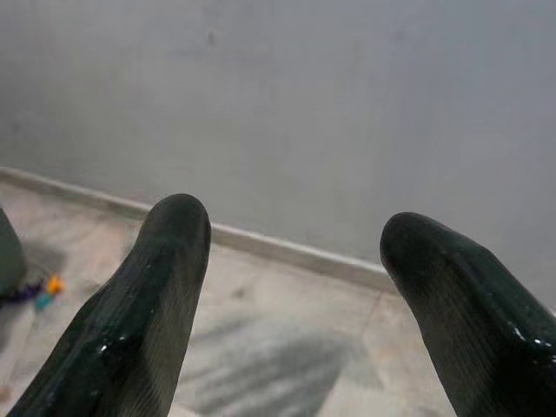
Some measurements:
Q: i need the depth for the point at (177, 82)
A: 87.1 centimeters.
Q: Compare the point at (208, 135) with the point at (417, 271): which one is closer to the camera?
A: The point at (417, 271).
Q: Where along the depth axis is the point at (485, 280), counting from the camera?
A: 6.5 centimeters.
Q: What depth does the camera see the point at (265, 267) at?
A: 111.8 centimeters.
